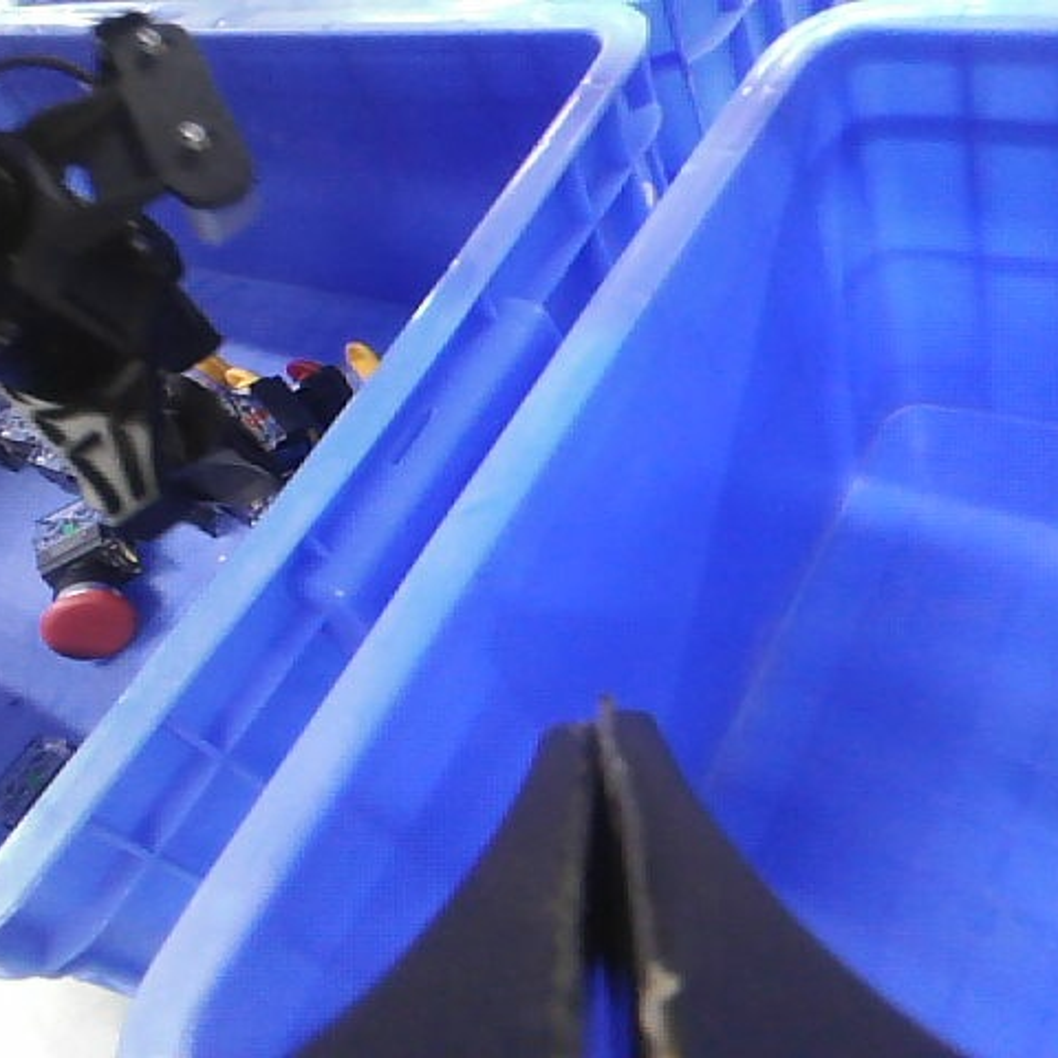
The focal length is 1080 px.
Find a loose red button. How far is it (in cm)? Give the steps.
Position in the image: (87, 620)
Opposite edges: (90, 583), (90, 660)
Size in pixels = 660 - 583 = 77 px
Physical size ~ 3.2 cm
Depth = focal length * physical size / size in pixels = 1080 * 3.2 / 77 = 44.9 cm
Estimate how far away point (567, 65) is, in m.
0.348
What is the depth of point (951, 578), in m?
0.358
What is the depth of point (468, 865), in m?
0.241
